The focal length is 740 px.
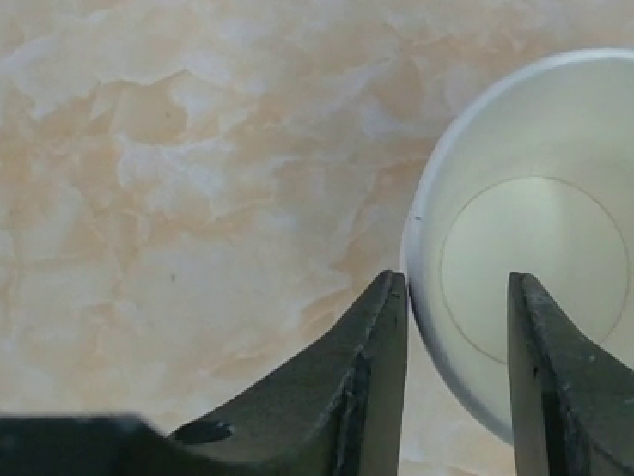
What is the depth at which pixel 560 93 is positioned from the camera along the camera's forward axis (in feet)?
0.528

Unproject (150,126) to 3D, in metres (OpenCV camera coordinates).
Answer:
(-0.064, -0.044, 0.306)

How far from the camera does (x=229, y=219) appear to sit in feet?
0.984

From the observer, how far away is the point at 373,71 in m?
0.300

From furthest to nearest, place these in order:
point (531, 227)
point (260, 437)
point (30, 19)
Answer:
point (30, 19) > point (531, 227) > point (260, 437)

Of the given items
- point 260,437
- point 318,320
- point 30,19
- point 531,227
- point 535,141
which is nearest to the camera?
point 260,437

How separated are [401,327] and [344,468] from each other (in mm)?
56

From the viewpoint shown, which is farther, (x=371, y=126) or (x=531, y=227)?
(x=371, y=126)

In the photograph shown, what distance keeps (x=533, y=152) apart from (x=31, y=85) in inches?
8.29

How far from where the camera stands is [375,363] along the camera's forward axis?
0.101 meters

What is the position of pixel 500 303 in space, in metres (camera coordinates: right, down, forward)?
(0.052, 0.019, 0.207)

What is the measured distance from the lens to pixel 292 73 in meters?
0.303

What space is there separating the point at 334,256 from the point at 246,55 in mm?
89

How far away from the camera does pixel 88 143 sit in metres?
0.308

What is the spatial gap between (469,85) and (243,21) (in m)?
0.096

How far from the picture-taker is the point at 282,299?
0.295 m

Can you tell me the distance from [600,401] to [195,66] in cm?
25.5

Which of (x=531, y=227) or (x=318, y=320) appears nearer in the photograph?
(x=531, y=227)

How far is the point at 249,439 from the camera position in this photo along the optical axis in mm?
75

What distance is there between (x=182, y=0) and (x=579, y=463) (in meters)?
0.280

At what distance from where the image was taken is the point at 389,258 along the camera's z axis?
293 mm

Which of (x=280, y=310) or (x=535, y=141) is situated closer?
(x=535, y=141)

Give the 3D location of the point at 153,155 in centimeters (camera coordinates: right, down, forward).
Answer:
(-6.2, -3.3, 30.5)
